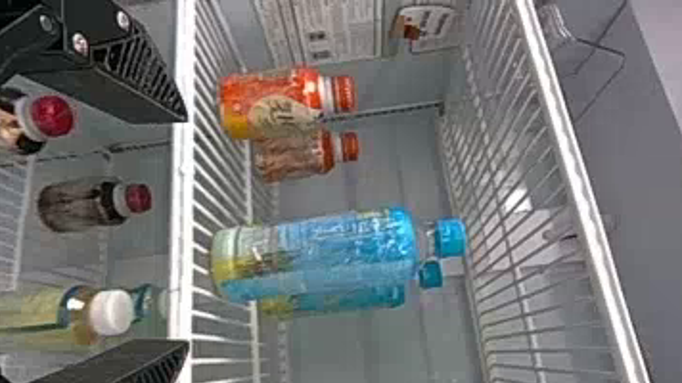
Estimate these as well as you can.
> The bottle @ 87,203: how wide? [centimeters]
~5.8 centimetres
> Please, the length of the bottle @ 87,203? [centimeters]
~13.7 centimetres
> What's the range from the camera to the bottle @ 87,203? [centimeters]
~51.3 centimetres
